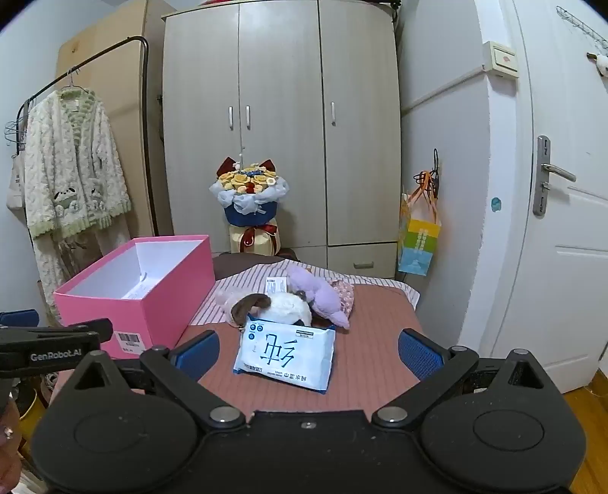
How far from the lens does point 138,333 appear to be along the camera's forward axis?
332mm

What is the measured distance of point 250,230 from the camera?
1022mm

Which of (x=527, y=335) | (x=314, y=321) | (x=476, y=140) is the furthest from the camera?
(x=527, y=335)

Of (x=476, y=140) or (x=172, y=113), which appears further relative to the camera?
(x=172, y=113)

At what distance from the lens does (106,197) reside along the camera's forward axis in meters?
1.041

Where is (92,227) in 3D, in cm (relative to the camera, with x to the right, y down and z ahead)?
(-94.2, -18.3, 97.3)

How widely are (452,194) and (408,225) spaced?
0.177 meters

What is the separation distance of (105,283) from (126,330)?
0.216 metres

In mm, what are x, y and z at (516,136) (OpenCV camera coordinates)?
(530, -335, 516)

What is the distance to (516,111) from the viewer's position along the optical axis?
1.602 feet

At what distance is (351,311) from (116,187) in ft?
3.918

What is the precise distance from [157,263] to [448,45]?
1.050m

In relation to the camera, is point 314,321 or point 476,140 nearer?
point 314,321

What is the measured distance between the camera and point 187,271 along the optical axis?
1.512 feet

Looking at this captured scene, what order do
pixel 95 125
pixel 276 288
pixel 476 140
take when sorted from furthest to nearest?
pixel 95 125, pixel 476 140, pixel 276 288

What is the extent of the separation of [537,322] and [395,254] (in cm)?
76.6

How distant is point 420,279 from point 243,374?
913 mm

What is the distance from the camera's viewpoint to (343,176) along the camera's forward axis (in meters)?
1.177

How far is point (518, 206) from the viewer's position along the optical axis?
58.2cm

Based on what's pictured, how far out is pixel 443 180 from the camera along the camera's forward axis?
83.3 centimetres

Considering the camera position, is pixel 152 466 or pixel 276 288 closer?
pixel 152 466

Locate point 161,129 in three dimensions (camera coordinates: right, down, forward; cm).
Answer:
(-78.2, -74.8, 124.5)

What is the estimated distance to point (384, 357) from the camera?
0.385 m
